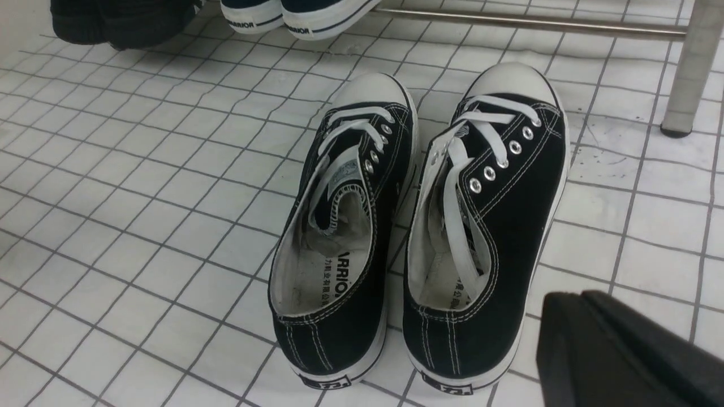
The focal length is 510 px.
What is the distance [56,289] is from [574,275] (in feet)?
1.33

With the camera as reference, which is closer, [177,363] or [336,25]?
[177,363]

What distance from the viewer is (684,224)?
0.35 m

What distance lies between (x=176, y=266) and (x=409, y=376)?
213 millimetres

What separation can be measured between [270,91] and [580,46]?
1.025 feet

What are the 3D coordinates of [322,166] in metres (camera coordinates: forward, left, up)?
(0.352, 0.034, 0.032)

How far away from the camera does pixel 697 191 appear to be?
0.36 metres

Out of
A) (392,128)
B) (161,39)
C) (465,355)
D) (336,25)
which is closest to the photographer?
(465,355)

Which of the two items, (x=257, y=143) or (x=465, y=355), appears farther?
(x=257, y=143)

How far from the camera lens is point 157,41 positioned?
21.42 inches

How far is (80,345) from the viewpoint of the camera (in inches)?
15.14

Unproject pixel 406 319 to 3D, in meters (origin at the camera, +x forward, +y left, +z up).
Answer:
(0.278, -0.018, -0.058)

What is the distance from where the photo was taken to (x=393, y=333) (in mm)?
342

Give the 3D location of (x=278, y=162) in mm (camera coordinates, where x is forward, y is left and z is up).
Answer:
(471, 87, 46)

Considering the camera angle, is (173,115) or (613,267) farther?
(173,115)

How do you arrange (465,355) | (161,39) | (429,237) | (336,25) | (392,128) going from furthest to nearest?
1. (161,39)
2. (336,25)
3. (392,128)
4. (429,237)
5. (465,355)

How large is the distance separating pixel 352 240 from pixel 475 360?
11.3cm

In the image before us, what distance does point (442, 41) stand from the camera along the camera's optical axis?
1.781 feet

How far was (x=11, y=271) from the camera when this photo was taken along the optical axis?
0.45 m

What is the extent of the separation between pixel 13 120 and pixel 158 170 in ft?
0.86

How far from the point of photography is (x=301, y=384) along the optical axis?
1.087 feet

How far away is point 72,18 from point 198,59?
13.3 cm

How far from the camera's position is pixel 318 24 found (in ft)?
1.45
